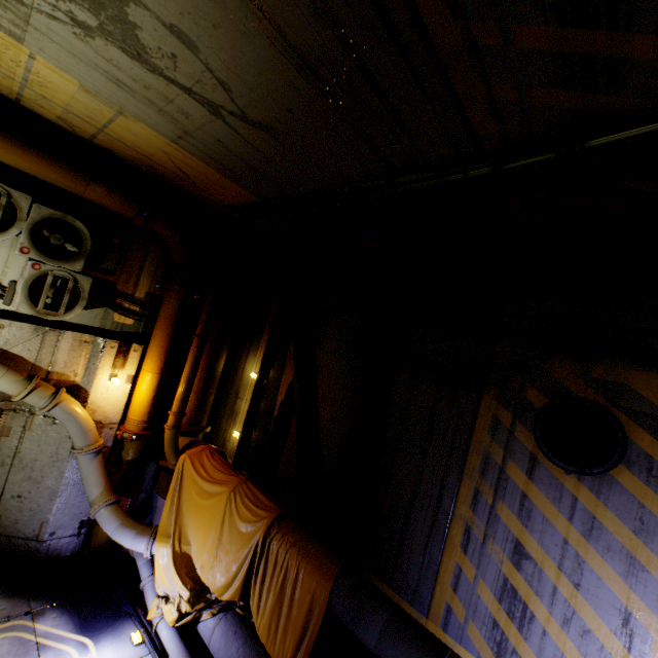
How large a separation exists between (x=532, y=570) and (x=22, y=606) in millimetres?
7146

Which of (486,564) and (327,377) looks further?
(327,377)

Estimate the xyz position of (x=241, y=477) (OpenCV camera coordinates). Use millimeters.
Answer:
(-1467, 2480, 5492)

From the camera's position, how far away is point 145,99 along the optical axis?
381 cm

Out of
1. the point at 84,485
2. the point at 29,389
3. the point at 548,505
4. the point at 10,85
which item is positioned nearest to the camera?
the point at 548,505

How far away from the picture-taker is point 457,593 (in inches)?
161

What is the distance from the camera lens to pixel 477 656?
12.5ft

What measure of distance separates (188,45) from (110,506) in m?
6.62

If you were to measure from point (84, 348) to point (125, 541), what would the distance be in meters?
3.33

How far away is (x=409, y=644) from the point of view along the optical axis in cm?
325

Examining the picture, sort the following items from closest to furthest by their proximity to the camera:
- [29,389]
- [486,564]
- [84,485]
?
1. [486,564]
2. [29,389]
3. [84,485]

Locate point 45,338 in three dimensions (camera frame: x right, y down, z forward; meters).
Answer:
(-4.68, 0.16, 5.44)

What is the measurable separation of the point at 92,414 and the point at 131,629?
3436 millimetres

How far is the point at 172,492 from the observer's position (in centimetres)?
582

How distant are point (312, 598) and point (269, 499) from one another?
4.82 feet

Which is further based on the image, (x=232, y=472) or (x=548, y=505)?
(x=232, y=472)

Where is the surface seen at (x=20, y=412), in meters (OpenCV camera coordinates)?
(-5.36, 1.45, 5.71)

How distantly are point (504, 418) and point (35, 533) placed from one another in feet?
25.9

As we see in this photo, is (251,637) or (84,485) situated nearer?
(251,637)

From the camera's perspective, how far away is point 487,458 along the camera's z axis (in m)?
4.20

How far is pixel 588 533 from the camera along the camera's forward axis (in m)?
3.46

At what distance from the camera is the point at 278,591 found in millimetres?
4285

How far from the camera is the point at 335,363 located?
6.12 metres
